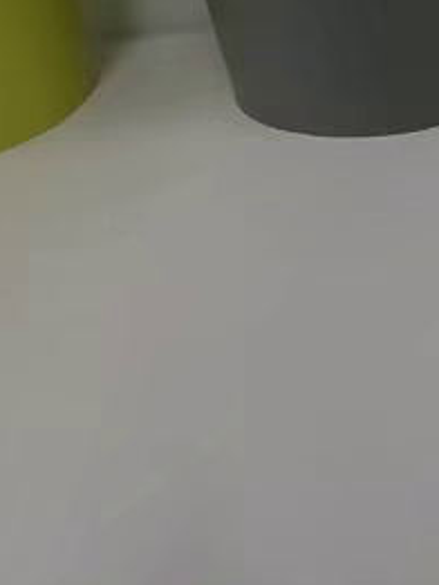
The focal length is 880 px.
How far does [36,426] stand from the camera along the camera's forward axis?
0.28 metres

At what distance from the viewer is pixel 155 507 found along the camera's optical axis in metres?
0.24

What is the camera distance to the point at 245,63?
16.03 inches

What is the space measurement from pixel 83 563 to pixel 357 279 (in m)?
0.13

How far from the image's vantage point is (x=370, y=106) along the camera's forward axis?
15.02 inches

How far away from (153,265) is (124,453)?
0.311ft

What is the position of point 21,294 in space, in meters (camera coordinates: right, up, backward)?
(-0.075, 0.000, -0.338)

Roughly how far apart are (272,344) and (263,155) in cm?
13.3

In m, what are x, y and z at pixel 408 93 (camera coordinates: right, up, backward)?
(0.083, 0.087, -0.376)

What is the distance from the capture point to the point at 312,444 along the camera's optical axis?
251 millimetres

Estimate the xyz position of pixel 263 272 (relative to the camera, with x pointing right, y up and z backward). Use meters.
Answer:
(0.016, 0.008, -0.321)

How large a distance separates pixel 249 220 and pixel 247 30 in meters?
0.10

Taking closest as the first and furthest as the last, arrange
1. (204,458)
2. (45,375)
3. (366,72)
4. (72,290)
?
1. (204,458)
2. (45,375)
3. (72,290)
4. (366,72)

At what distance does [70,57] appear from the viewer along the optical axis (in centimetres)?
46.7

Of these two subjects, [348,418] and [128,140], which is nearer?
[348,418]

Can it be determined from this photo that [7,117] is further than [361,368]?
Yes

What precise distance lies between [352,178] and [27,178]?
158 mm

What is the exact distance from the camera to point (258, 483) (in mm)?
243

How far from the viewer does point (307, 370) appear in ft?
0.90

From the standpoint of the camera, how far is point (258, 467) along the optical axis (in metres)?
0.25

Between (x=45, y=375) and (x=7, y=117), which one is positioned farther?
(x=7, y=117)

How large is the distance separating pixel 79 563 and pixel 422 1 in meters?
0.25

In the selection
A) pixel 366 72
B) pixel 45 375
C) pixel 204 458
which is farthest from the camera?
pixel 366 72
